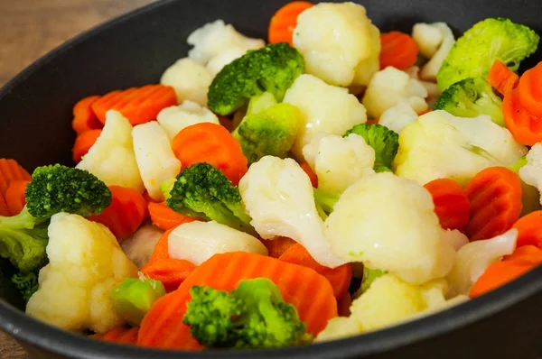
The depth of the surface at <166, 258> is thirteen inches.
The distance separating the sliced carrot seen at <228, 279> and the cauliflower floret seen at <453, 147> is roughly four inches.
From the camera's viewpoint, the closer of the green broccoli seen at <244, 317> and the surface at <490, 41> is the green broccoli seen at <244, 317>.
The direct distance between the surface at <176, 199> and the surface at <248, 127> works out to two inches.
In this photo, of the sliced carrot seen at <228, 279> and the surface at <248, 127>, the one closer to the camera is the sliced carrot seen at <228, 279>.
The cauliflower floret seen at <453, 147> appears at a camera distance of thirteen inches.
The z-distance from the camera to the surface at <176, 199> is thirteen inches.
